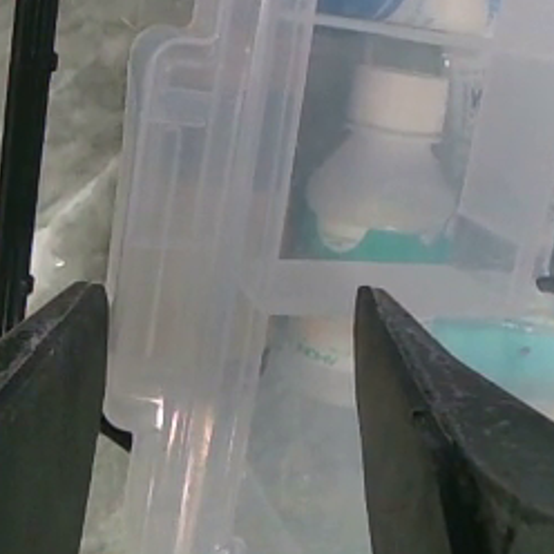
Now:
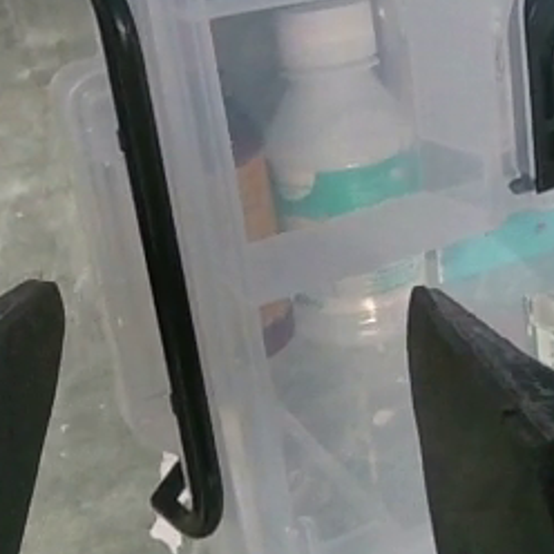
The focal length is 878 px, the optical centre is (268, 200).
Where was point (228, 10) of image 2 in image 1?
moved
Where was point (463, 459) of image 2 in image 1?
on the gripper
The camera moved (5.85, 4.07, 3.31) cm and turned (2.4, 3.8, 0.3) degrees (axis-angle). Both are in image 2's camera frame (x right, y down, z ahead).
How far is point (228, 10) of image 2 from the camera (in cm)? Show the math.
In image 1: it moved, so can't triangulate
Depth by eye ≈ 13.8 cm
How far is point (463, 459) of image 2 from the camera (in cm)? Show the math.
In image 1: it moves with the camera, so can't triangulate
Depth by eye ≈ 11.0 cm
